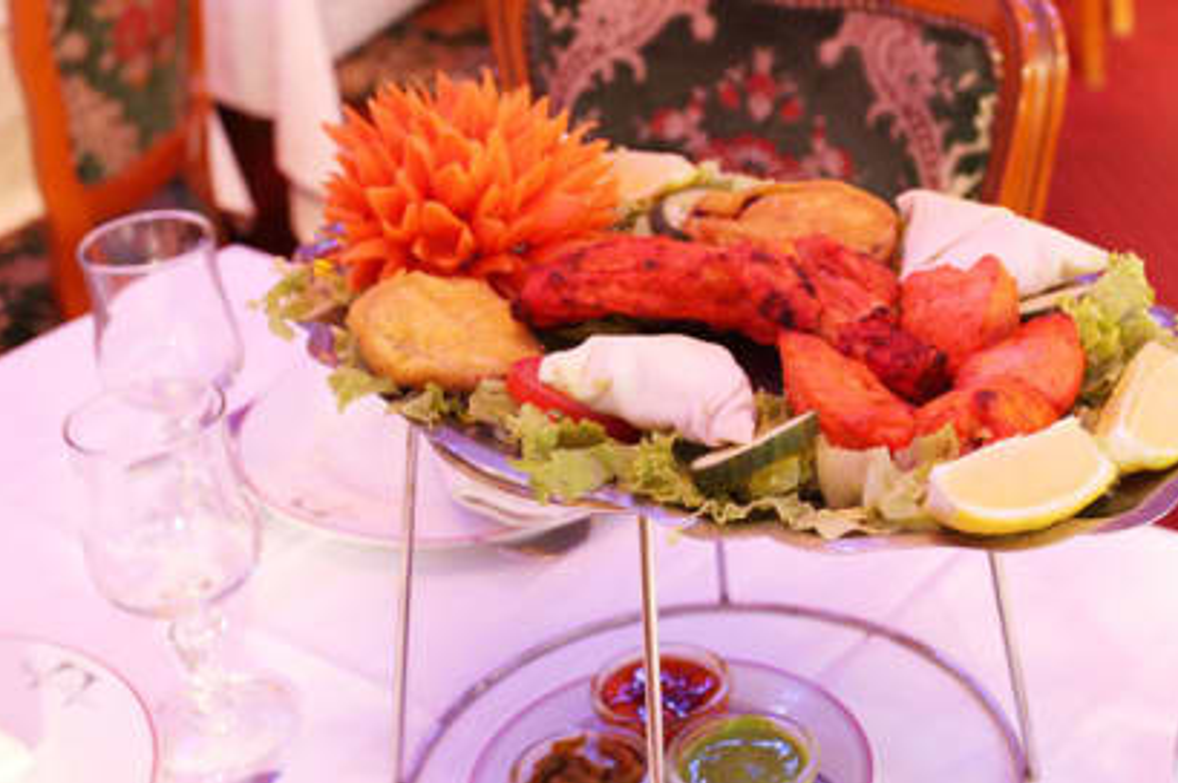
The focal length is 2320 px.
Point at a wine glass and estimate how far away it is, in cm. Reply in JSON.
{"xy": [177, 557], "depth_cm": 97.6}
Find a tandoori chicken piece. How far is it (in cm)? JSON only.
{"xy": [741, 295], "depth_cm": 84.7}
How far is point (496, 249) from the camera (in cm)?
90.5
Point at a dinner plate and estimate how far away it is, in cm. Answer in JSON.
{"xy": [361, 473], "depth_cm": 111.2}
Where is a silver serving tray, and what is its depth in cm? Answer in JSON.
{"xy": [1098, 516], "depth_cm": 77.0}
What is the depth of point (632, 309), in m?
0.85
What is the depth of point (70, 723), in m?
0.97
